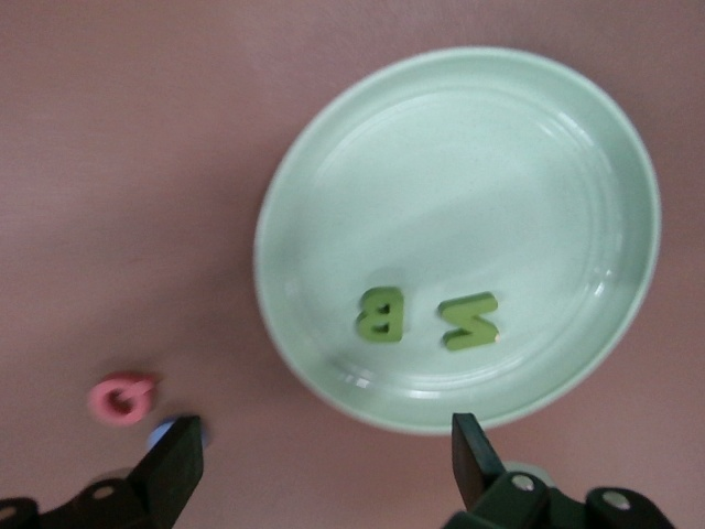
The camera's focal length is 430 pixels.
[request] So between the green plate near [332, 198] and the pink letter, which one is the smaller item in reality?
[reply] the pink letter
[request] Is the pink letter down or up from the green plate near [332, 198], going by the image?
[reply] down
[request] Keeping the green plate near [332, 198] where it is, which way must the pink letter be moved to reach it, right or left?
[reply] right
